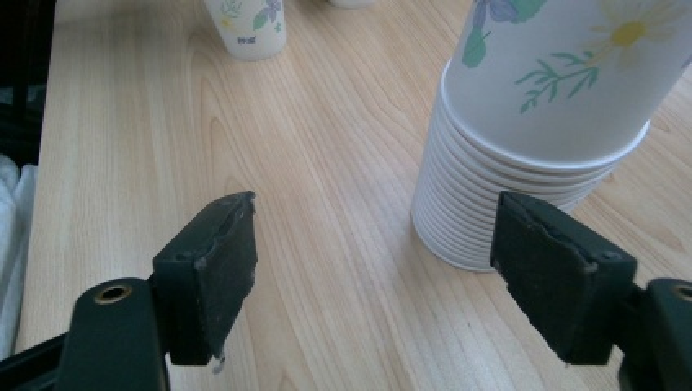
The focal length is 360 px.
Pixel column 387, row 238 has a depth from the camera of 0.205 m.
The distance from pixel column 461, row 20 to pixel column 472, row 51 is 0.245 m.
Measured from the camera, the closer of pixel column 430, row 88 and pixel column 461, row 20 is pixel column 430, row 88.
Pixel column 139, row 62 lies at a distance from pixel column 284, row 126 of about 0.157 m.
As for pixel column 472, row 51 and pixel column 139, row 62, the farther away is pixel column 139, row 62.
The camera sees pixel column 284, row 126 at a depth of 0.257 m.
